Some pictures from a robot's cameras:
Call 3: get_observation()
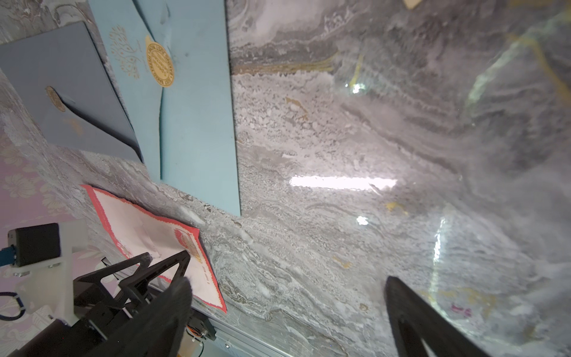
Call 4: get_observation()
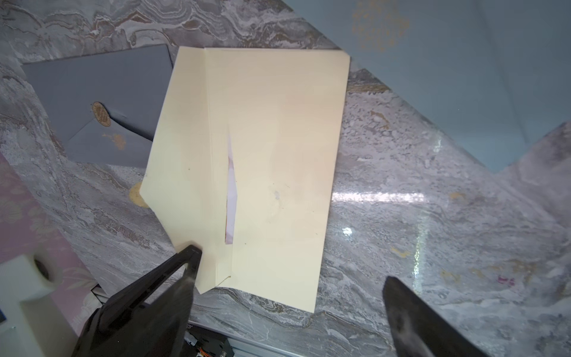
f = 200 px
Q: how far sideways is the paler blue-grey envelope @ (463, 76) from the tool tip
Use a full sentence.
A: The TCP must translate sideways to align with the paler blue-grey envelope @ (463, 76), by 10.0 cm right.
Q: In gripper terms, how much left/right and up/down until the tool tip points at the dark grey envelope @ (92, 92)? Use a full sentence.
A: For a straight-on approach to the dark grey envelope @ (92, 92), shift the end effector 20.7 cm left and 6.7 cm up.
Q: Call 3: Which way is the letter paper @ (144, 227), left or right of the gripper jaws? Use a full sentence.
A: Relative to my fingers, the letter paper @ (144, 227) is on my left.
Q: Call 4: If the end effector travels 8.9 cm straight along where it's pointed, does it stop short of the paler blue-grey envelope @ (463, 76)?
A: No.
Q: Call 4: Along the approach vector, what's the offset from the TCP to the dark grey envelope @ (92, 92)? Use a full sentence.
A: The gripper's remaining advance to be level with the dark grey envelope @ (92, 92) is 16.1 cm.
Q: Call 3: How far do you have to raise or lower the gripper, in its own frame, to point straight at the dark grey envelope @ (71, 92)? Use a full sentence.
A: In the tool frame, the up-or-down offset from the tool line to the dark grey envelope @ (71, 92) is 6.8 cm up.
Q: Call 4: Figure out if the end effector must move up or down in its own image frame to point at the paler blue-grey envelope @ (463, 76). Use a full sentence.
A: Seen from the hand camera, aiming at the paler blue-grey envelope @ (463, 76) calls for a shift up.
